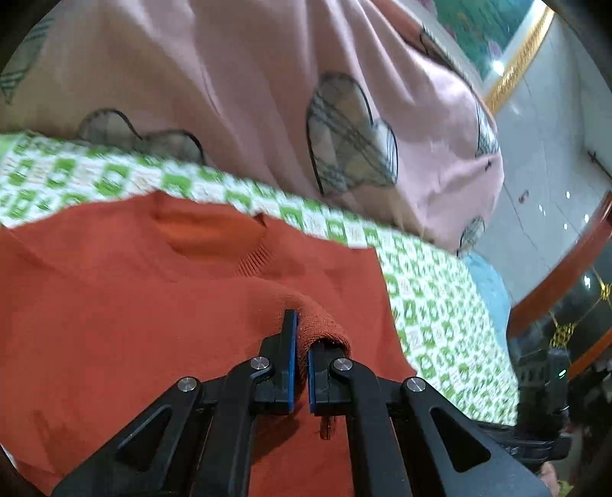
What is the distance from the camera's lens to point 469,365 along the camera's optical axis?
41.4cm

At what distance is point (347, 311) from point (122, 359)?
0.244 metres

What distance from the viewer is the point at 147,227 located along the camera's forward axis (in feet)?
0.695

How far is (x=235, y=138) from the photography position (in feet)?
0.915

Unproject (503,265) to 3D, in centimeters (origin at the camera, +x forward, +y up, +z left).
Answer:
(122.1, -5.7, -142.8)

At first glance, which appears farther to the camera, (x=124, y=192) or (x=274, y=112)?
(x=274, y=112)

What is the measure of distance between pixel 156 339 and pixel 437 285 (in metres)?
0.557

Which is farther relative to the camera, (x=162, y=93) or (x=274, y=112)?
(x=274, y=112)

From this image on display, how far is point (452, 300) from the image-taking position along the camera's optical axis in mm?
507

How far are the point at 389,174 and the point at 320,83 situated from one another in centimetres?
20.3

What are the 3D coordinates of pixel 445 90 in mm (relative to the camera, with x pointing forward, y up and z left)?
(301, 315, -271)

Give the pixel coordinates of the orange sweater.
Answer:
(191, 314)

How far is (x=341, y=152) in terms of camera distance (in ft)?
1.114

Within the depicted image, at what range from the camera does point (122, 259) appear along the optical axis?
18.9 cm

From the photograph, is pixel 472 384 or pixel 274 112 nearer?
pixel 274 112

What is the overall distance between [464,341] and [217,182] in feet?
2.018

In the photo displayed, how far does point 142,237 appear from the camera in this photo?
206mm

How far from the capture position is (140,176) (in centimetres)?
23.6
